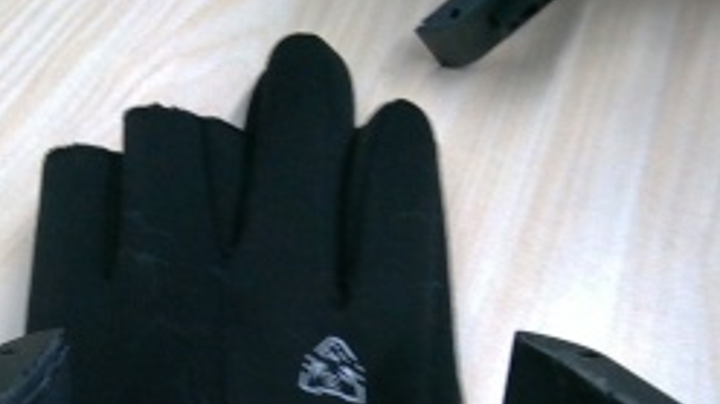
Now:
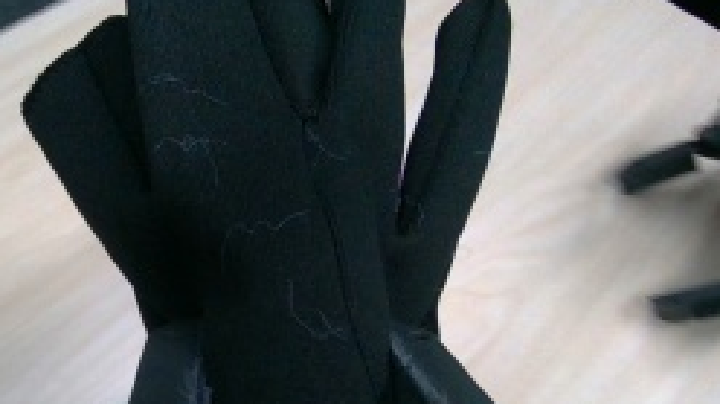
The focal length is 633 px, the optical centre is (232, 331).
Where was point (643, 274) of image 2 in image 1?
[417, 24]
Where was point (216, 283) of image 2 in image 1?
moved
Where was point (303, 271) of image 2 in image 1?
moved
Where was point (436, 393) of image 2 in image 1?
on the gripper
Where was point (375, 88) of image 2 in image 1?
moved
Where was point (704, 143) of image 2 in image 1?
out of view
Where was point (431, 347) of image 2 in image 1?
on the gripper
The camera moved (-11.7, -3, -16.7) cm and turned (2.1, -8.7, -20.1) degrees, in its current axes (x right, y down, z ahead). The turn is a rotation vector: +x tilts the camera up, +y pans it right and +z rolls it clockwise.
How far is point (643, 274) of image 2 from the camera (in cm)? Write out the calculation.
Match in image 1: (417, 24)
Lens distortion: small
Corrected for the turn = (417, 24) rotated by (-2.1, 8.7, 20.1) degrees = (620, 135)
Parallax in y = 135 − 274 = -139 px
Pixels from centre = 135 − 331 = -196 px
Depth = (focal length × move down − pixels from centre × move ahead) / parallax = (633 × (-3) − (-196) × (-16.7)) / (-139) = (-1899 − 3273.2) / (-139) = -5172.2 / (-139) = 37.2 cm
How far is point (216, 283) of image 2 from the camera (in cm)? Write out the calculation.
Match in image 1: it moved, so can't triangulate
Depth ≈ 9.7 cm
